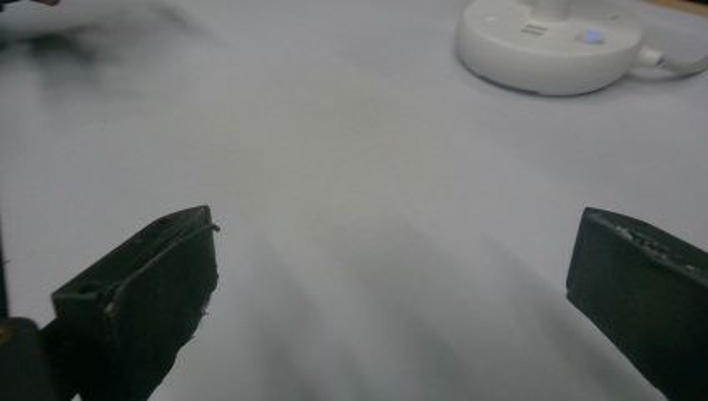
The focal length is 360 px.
The spot at pixel (481, 219) has a depth from the camera of 6.6 inches.
Depth comparison of the spot at pixel (520, 293) and the spot at pixel (647, 86): the farther is the spot at pixel (647, 86).
The distance from the camera to the spot at pixel (598, 184) is 7.1 inches.
Of the spot at pixel (102, 52) and the spot at pixel (338, 324), the one nearer the lens is the spot at pixel (338, 324).
